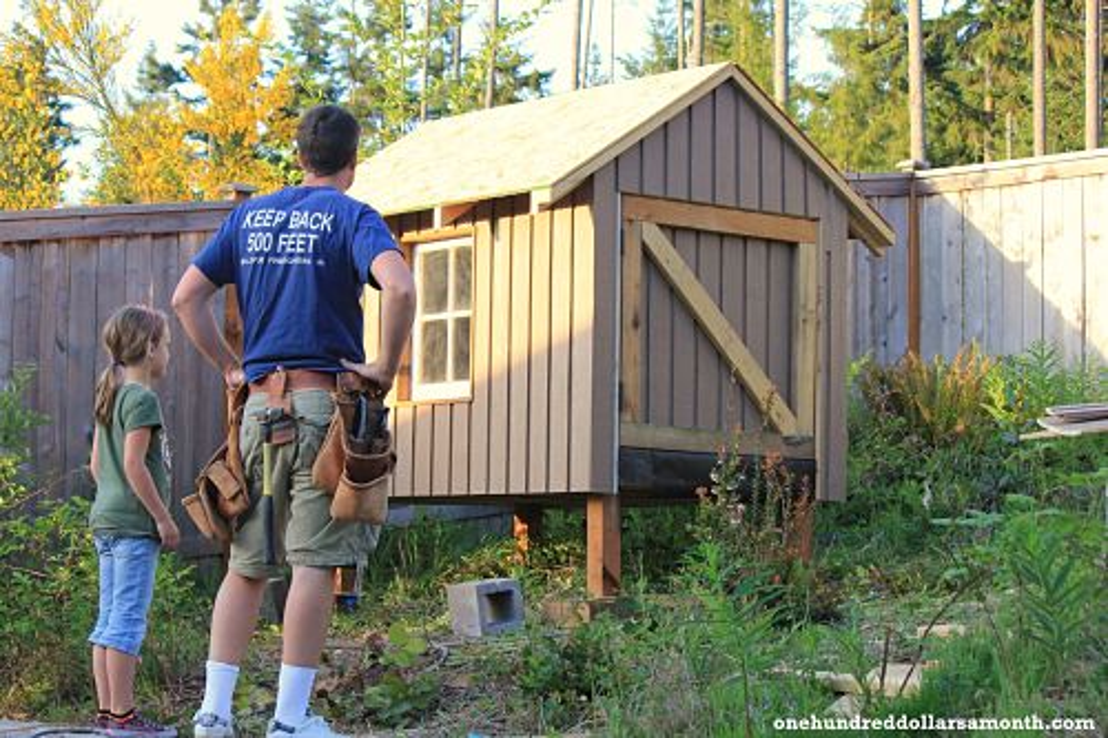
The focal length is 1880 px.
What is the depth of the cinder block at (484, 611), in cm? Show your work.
Endpoints: (447, 608), (523, 608)
True span ≈ 35.1 cm
Apparent span = 523 − 447 = 76 px
Distance from the camera = focal length × true span ÷ apparent span = 1880 × 35.1 ÷ 76 = 868.3 cm
